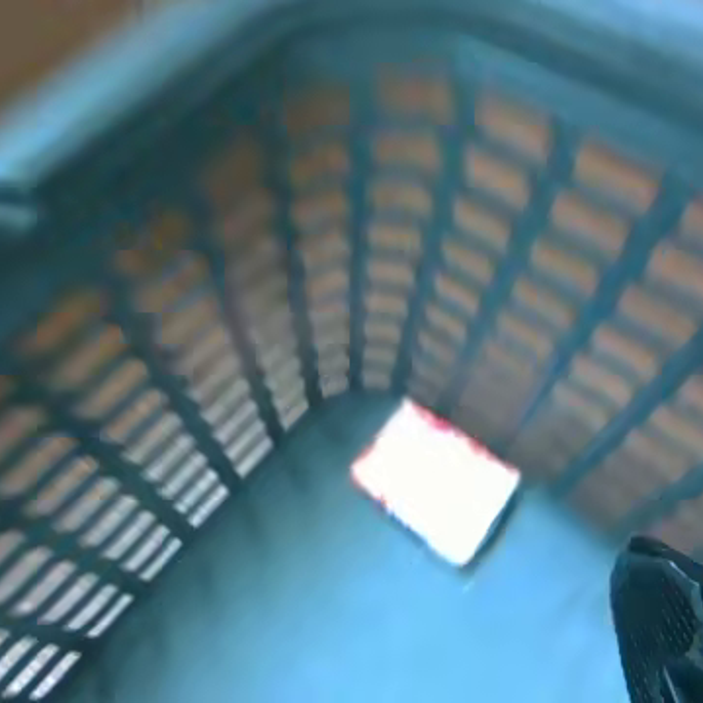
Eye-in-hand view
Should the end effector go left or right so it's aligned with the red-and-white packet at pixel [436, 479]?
Compared with the jaws, the red-and-white packet at pixel [436, 479] is off to the right.
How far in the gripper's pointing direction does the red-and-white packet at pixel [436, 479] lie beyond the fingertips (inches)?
Looking down the gripper's axis, the fingertips are behind the red-and-white packet at pixel [436, 479] by 7.9 inches.
